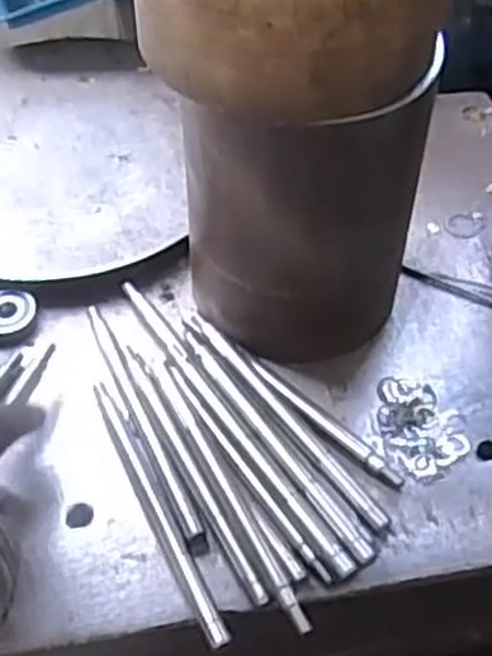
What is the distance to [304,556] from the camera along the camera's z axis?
0.446m

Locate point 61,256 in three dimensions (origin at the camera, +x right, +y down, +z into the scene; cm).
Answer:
(-11.9, -4.6, 55.7)

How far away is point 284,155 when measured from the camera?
0.403 m

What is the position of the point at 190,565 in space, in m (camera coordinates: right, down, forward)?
(-0.028, 0.117, 0.444)

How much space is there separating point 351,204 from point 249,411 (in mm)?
127

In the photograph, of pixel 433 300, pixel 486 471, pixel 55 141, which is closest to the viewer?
pixel 486 471

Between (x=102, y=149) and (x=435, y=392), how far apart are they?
290mm

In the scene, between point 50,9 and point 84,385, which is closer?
point 84,385

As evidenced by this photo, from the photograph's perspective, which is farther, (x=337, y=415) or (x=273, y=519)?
(x=337, y=415)

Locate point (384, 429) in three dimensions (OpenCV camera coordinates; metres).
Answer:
(0.078, 0.057, 0.498)

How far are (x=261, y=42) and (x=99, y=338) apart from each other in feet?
0.780

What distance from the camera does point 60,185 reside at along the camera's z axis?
596 millimetres

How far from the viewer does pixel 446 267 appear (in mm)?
576

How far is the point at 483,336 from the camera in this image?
54.4cm

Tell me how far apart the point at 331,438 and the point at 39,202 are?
257 millimetres

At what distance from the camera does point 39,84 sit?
67.0 cm

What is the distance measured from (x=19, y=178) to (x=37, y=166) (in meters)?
0.016

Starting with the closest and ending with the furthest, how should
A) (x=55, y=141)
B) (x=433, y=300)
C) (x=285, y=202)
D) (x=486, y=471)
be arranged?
(x=285, y=202) → (x=486, y=471) → (x=433, y=300) → (x=55, y=141)

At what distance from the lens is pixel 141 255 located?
1.840 feet

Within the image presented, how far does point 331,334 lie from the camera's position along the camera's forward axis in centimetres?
52.2

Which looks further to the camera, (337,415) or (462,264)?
(462,264)

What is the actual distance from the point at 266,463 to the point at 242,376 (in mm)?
57

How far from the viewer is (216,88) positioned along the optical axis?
37.9 centimetres
